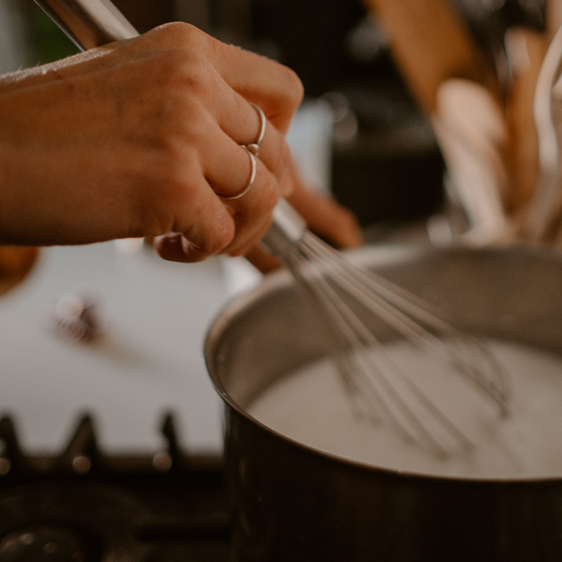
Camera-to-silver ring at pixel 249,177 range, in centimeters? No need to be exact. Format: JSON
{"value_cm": 29}
